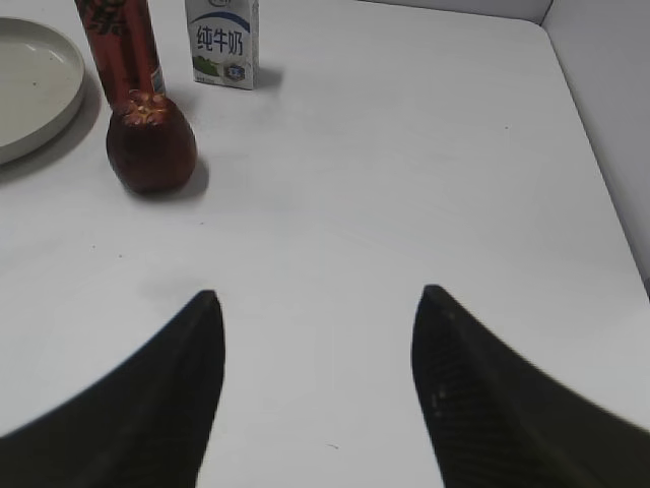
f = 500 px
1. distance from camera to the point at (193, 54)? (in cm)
It's about 51.1 centimeters away.
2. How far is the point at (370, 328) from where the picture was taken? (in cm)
The depth is 35.9 centimeters.
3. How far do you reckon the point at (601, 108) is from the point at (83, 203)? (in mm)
Roughly 485 millimeters.
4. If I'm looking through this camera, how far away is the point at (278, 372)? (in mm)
Depth: 341 millimeters.
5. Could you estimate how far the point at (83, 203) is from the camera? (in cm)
42.7 centimeters or so.
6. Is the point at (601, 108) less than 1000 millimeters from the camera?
yes
